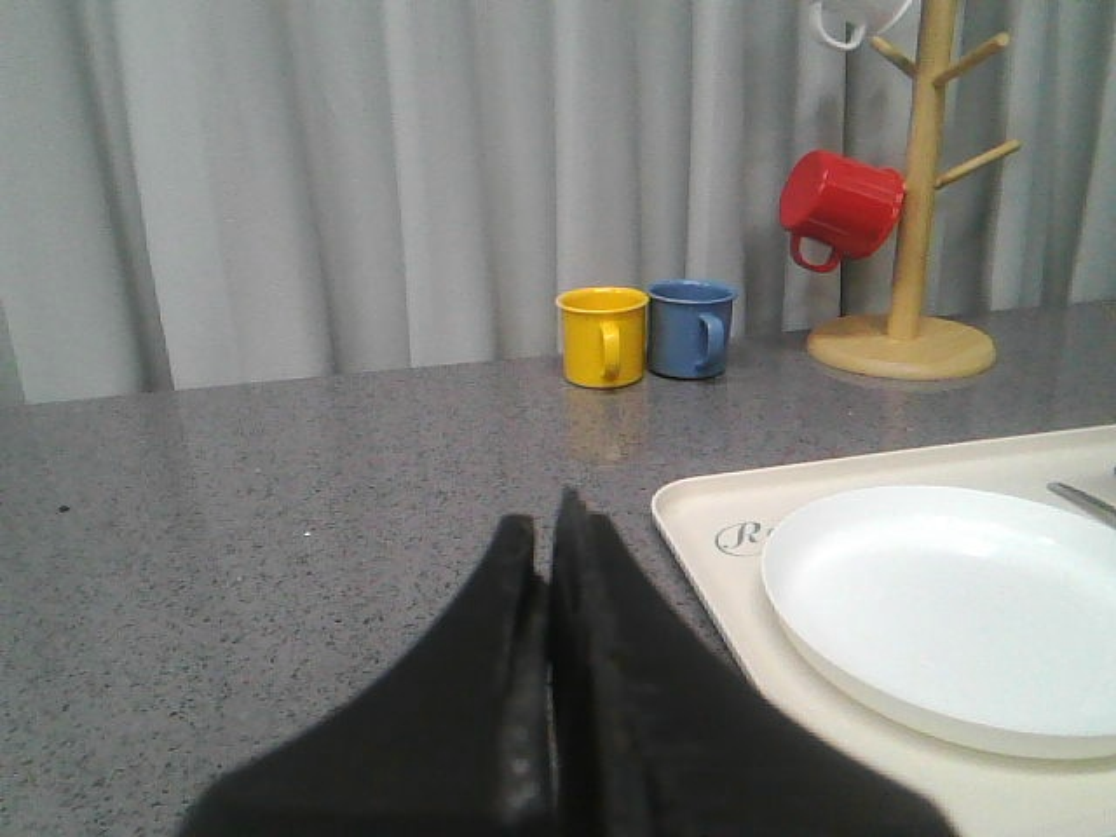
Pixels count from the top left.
Can you estimate how wide the blue mug @ (691, 330) actually is, in inches? around 2.6 inches
Say the depth of the yellow mug @ (602, 337). [inches] around 26.3 inches
i need the depth for the plate @ (952, 609)
[inches] around 15.5 inches
Q: distance between the red mug @ (837, 208) and the wooden mug tree @ (914, 194), in inches? around 3.2 inches
Not the length, the width: how wide is the yellow mug @ (602, 337), in inches? around 2.7 inches
